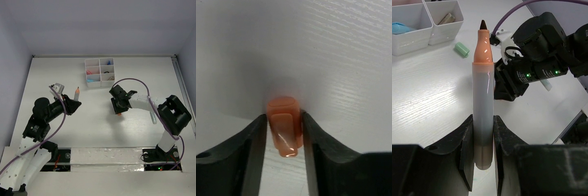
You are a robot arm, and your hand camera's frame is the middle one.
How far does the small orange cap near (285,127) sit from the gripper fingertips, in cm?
Roughly 1.3 centimeters.

